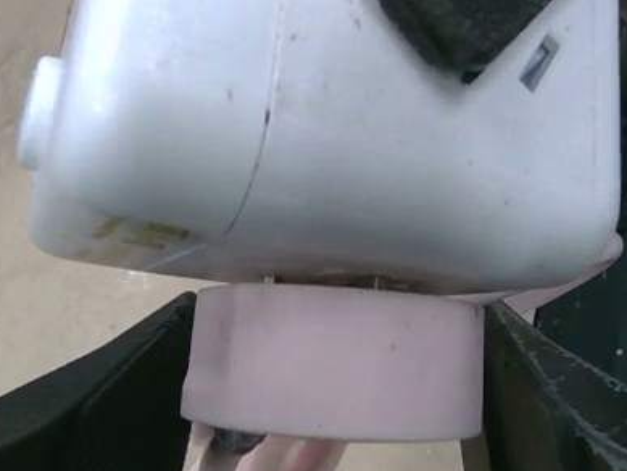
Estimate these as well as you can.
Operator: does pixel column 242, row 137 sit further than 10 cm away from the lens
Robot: no
